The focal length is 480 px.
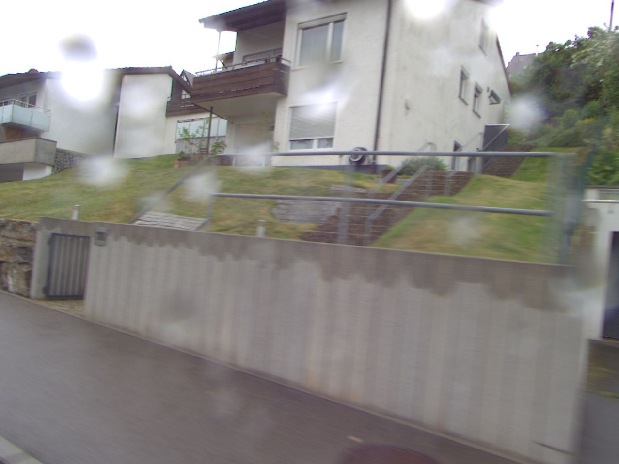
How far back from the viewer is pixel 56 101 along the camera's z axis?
28047 mm

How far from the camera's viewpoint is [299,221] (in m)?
8.90

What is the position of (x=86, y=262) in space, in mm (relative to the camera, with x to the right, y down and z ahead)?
(-3820, 503, 8279)

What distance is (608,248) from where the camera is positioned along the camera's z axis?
373 inches

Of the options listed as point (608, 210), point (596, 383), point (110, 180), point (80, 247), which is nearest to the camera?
point (596, 383)

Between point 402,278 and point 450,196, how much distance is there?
470 centimetres

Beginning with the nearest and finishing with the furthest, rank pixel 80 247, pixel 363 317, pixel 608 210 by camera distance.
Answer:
1. pixel 363 317
2. pixel 80 247
3. pixel 608 210

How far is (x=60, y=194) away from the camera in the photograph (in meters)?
11.9

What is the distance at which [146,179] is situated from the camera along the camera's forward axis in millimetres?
13180

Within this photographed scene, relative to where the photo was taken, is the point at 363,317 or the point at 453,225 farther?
the point at 453,225

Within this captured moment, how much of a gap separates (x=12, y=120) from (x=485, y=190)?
1008 inches

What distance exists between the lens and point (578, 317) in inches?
138

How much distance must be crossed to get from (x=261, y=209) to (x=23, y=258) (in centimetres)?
401

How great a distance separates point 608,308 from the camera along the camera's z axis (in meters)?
9.61

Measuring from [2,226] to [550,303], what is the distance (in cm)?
922

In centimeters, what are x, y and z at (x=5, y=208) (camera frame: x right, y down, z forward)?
(-702, -51, 1124)

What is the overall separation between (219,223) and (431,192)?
441 centimetres

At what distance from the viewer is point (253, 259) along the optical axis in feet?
17.1

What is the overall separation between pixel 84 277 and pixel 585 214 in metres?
9.01

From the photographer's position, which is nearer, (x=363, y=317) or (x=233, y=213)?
(x=363, y=317)

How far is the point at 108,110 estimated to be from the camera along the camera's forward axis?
3059cm

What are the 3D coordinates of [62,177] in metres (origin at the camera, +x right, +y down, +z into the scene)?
(-8.16, -1.70, 16.12)

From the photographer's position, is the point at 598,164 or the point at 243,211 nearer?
the point at 243,211
